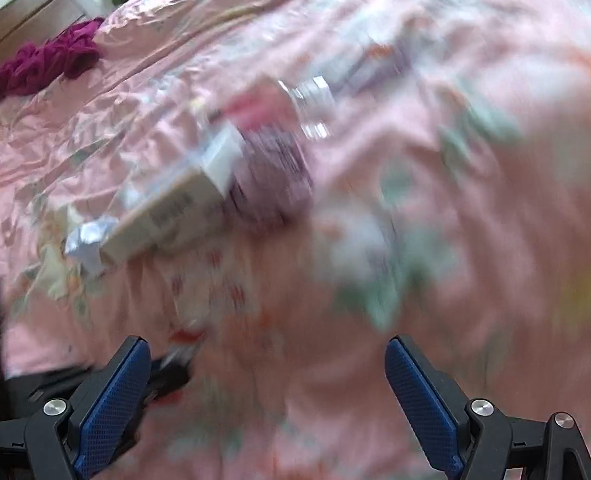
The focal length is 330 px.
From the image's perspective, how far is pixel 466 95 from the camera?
193mm

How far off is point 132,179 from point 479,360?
0.354 m

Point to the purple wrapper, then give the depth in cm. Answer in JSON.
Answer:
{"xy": [276, 173], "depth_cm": 19.1}

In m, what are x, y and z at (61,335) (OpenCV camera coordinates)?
(-0.268, 0.110, 0.296)

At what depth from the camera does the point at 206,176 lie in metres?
0.186

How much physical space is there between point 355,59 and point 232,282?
0.241 metres

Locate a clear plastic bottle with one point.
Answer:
(311, 103)

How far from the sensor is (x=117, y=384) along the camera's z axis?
0.258 feet

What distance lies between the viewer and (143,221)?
0.208 m

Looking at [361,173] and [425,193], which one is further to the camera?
[361,173]

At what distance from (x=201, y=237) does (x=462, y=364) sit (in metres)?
0.202

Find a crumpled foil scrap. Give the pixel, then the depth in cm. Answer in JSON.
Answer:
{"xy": [89, 236], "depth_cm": 26.7}

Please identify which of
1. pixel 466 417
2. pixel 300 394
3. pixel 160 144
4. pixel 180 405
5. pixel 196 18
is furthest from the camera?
pixel 196 18

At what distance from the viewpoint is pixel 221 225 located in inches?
9.48

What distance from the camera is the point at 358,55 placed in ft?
0.935

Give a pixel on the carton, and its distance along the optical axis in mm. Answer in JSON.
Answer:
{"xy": [176, 204], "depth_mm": 198}

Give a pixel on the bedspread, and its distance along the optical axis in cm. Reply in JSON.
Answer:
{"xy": [500, 204], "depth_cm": 16.3}

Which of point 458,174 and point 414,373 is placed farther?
point 458,174

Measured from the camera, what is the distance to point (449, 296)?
16.3cm

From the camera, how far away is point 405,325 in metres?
0.171

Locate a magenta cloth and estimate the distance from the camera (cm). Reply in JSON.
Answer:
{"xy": [48, 61], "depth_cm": 69.8}

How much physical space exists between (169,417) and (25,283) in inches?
11.80

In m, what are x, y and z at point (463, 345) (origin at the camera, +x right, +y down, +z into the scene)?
(0.095, 0.057, 0.160)
